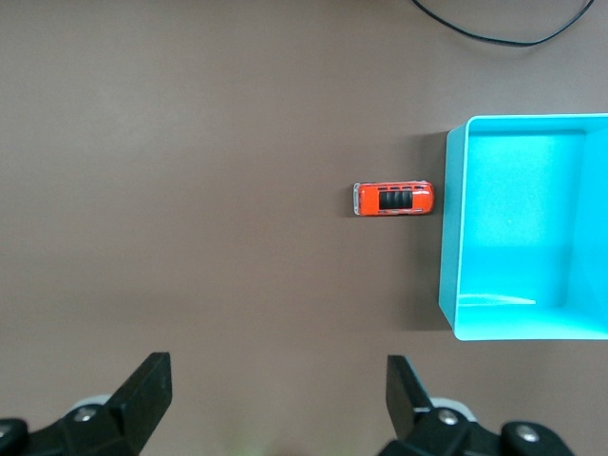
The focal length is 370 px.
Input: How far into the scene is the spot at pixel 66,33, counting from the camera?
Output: about 57.0 cm
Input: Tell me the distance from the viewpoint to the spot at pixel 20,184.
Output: about 61.2 cm
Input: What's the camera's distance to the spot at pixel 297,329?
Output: about 64.9 cm
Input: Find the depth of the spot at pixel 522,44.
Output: about 56.3 cm
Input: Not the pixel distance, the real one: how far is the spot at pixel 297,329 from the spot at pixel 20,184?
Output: about 53.1 cm
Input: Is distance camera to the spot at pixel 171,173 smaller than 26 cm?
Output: no
